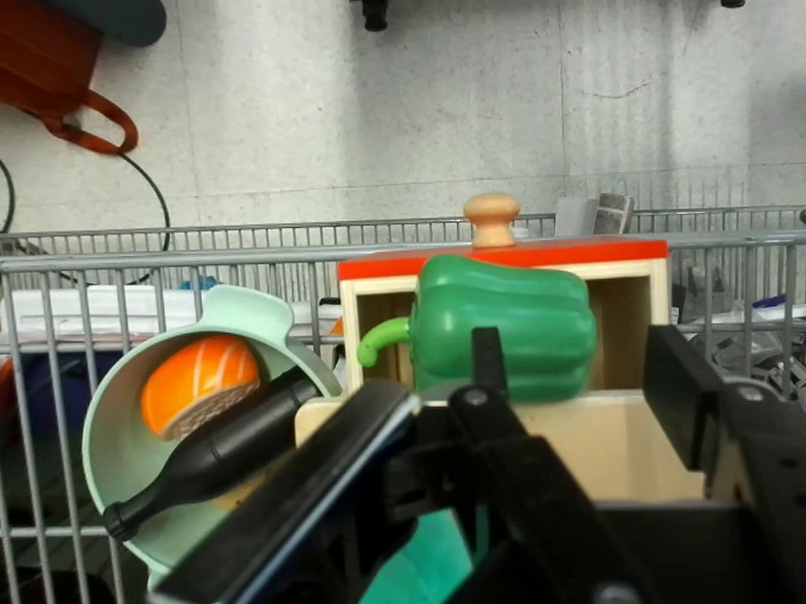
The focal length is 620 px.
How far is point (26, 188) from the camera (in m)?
1.006
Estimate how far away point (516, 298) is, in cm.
18.6
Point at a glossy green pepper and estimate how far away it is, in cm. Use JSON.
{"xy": [474, 295], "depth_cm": 18.3}
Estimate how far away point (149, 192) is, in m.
1.002
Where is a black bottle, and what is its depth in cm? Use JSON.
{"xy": [226, 451], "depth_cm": 27.0}
